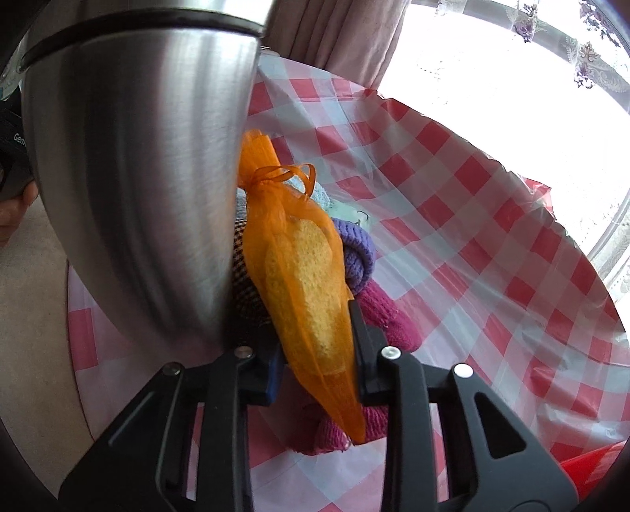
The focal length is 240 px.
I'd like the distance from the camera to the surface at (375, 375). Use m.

0.068 meters.

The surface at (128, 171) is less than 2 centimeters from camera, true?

No.

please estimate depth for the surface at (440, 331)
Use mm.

238 millimeters.

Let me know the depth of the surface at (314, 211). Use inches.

4.1 inches.

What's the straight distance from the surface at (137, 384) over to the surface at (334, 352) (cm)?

15.5 centimeters.

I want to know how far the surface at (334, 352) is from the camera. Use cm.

7.5 centimeters.

